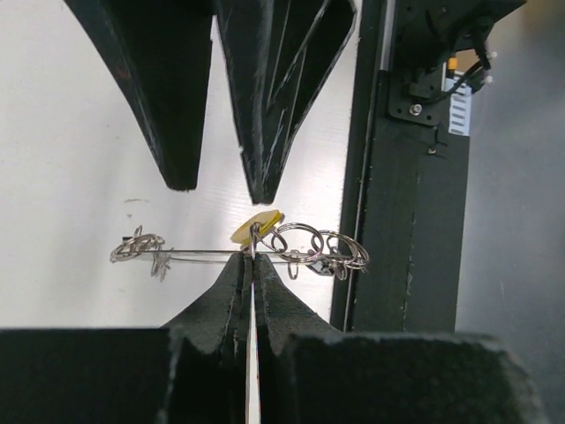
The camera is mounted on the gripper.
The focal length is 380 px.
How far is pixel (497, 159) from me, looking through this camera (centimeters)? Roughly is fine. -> 51 centimeters
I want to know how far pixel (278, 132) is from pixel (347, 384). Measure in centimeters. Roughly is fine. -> 12 centimeters
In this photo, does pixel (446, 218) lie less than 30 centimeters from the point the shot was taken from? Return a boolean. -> false
